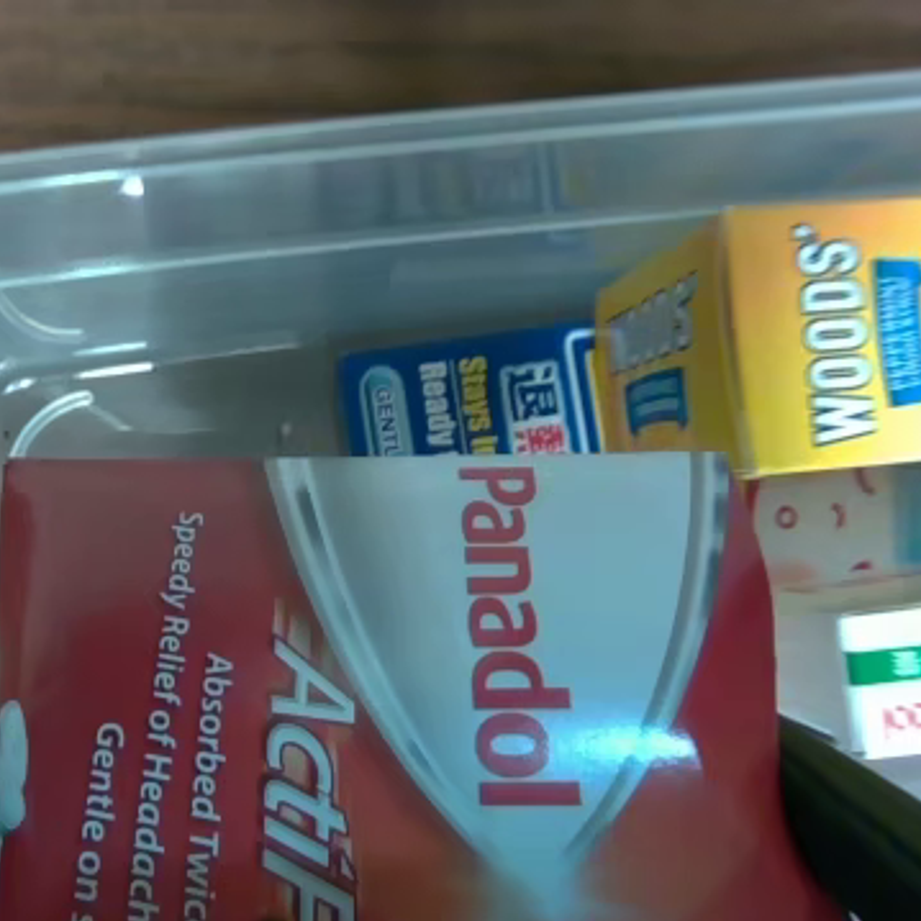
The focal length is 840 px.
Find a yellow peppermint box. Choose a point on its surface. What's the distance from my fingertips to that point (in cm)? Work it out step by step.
Where the fingertips would meet: at (348, 759), depth ≈ 9.5 cm
Yellow peppermint box: at (881, 332), depth ≈ 12.3 cm
Ahead = object depth − fingertip depth = 12.3 − 9.5 = 2.8 cm
Right of the fingertips ≈ 7.9 cm
Down from the fingertips ≈ -5.3 cm
Total distance = √(ahead² + right² + down²) = √(2.8² + 7.9² + (-5.3)²) = 9.9 cm
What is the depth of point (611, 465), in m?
0.082
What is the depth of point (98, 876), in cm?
7.3
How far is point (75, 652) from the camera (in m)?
0.078
